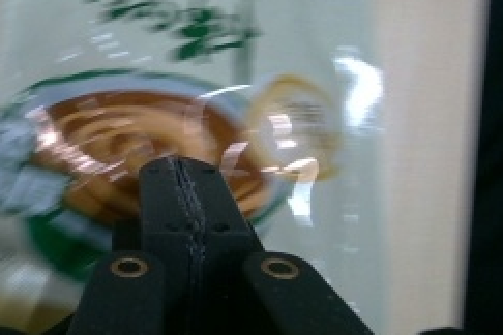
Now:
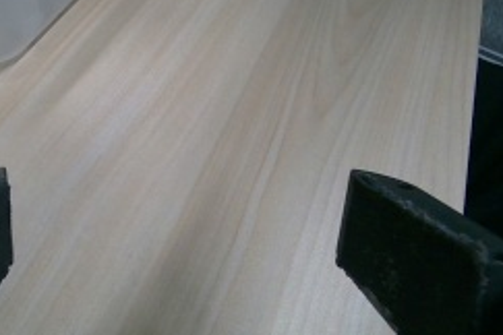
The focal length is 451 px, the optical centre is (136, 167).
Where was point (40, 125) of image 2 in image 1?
out of view
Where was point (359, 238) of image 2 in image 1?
on the gripper
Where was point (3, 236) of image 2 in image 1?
on the gripper
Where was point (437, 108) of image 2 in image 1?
[408, 173]
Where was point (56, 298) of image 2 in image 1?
out of view
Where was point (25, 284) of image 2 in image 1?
out of view
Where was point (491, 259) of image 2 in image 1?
on the gripper
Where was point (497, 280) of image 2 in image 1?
on the gripper
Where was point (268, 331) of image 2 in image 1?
out of view
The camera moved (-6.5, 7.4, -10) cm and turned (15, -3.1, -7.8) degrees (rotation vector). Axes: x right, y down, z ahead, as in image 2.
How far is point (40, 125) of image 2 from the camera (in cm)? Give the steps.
Same point in image 1: out of view, so can't triangulate
Depth ~ 19.0 cm
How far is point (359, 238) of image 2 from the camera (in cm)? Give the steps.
Same point in image 1: it moves with the camera, so can't triangulate
Depth ~ 8.1 cm
